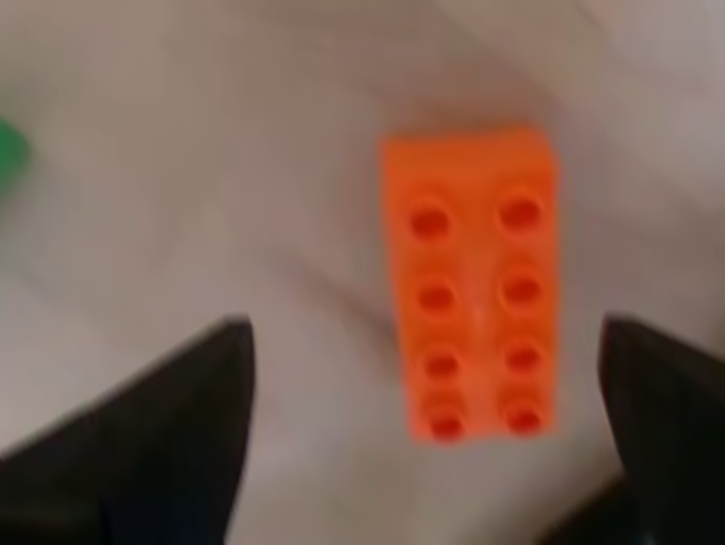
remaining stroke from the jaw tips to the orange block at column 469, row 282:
3.3 centimetres
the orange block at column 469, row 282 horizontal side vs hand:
right
